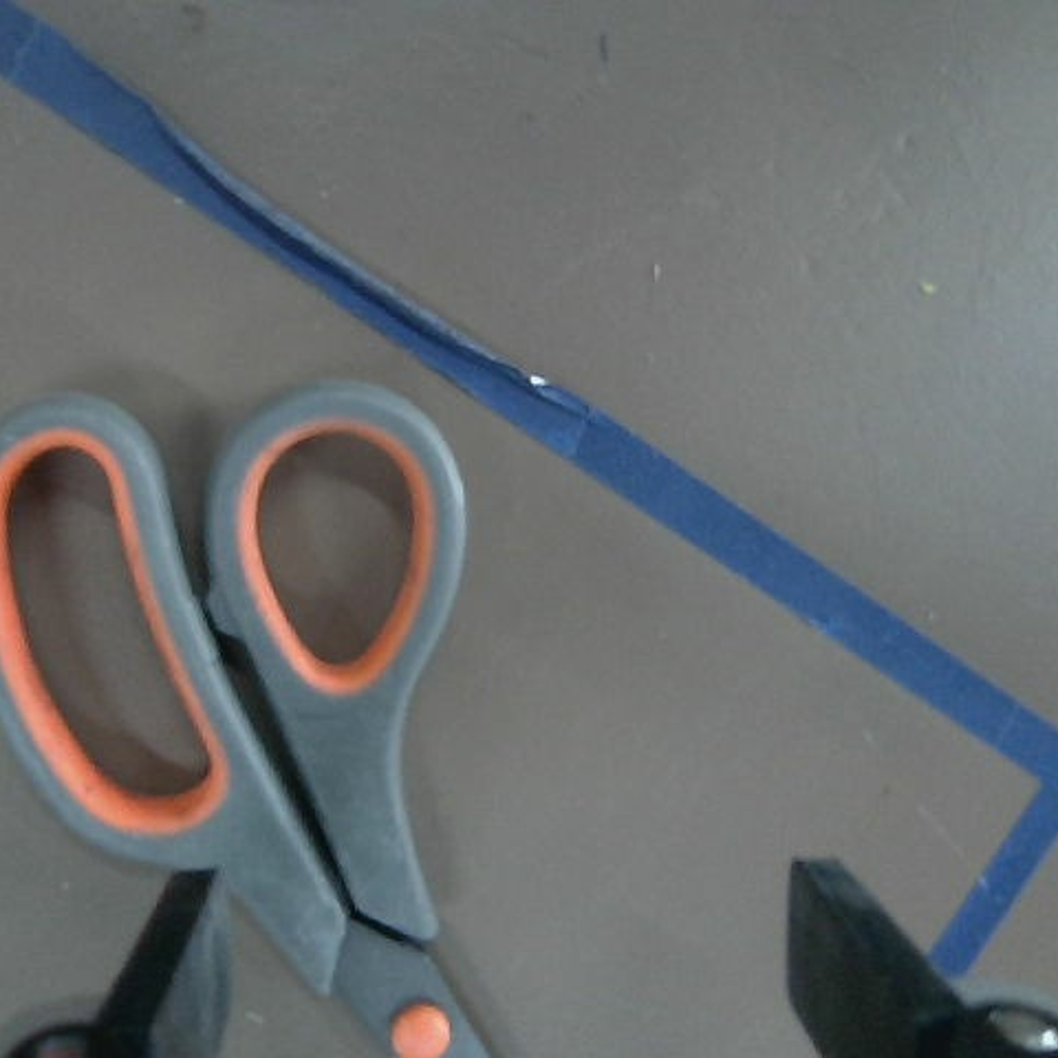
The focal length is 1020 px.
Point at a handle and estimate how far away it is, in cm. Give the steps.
Pixel: (232, 825)
Opposite edges: (22, 760), (226, 677)
Apparent size = √((226 - 22)² + (760 - 677)²) = 220 px
Physical size ≈ 3.4 cm
Depth = focal length × physical size / apparent size = 1020 × 3.4 / 220 = 15.8 cm
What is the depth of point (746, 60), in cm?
16.8
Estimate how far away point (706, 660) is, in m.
0.18
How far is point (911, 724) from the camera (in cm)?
18.9
